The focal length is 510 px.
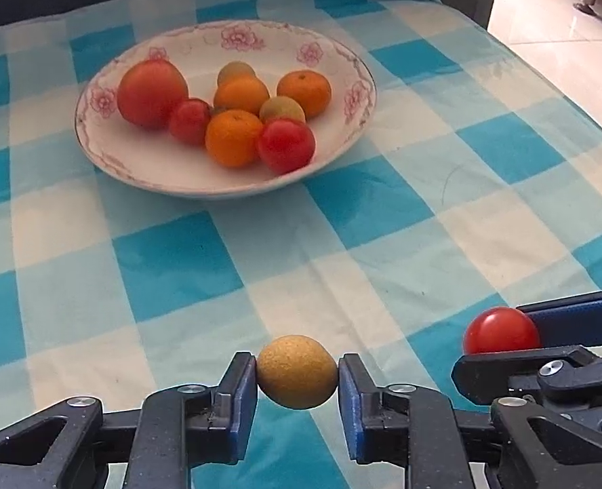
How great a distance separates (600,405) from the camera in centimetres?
10.6

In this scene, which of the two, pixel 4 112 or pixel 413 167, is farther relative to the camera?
pixel 4 112

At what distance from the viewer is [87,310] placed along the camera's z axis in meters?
0.228

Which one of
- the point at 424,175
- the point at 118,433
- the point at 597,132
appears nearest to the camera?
the point at 118,433

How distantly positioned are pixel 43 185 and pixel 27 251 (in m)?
0.052

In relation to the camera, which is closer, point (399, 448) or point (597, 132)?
point (399, 448)

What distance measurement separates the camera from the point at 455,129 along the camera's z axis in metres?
0.320

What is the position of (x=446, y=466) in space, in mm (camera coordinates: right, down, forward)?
(23, 35, 74)

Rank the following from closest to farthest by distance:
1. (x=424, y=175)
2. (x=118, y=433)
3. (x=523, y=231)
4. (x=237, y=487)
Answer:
1. (x=118, y=433)
2. (x=237, y=487)
3. (x=523, y=231)
4. (x=424, y=175)

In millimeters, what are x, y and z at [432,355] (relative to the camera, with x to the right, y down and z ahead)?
(59, 50, 219)

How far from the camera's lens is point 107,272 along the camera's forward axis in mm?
244

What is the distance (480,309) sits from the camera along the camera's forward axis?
9.21 inches

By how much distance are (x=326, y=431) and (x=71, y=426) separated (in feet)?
0.430

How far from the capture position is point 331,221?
27.0 cm

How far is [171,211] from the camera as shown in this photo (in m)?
0.272

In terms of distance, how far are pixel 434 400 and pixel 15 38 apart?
411 mm

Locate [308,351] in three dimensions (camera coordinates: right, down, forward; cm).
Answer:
(0.2, 3.1, 14.6)

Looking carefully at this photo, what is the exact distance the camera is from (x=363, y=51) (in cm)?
38.2

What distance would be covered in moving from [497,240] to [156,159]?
0.198 m

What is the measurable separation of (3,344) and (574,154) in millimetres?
358

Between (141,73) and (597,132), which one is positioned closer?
(141,73)

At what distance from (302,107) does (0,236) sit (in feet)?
0.627

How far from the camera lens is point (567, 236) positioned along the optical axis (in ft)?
0.858
